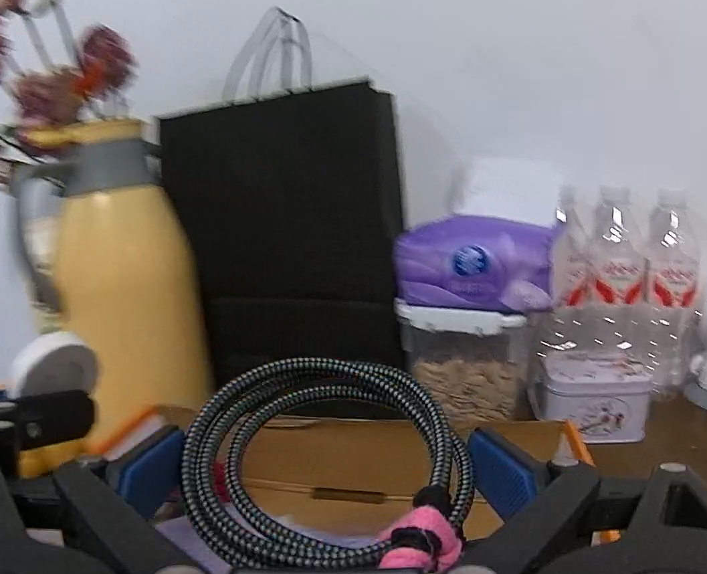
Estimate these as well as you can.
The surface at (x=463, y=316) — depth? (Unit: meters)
0.402
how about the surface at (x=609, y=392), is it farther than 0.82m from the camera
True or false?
false
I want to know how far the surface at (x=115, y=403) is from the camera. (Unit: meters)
0.388
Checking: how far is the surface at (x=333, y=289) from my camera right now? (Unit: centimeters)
46.7
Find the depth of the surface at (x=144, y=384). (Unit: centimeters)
39.4
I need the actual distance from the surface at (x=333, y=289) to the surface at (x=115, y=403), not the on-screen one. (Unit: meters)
0.225
